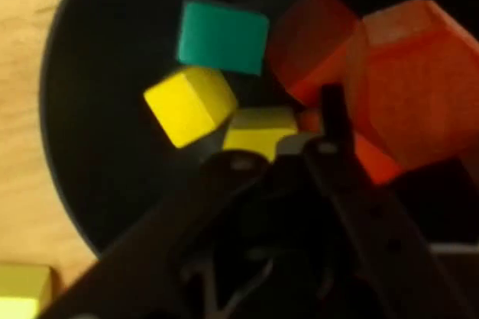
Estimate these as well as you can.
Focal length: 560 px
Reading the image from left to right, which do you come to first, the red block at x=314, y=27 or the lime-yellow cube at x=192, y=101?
the lime-yellow cube
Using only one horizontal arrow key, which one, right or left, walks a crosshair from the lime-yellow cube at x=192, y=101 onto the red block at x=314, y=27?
right
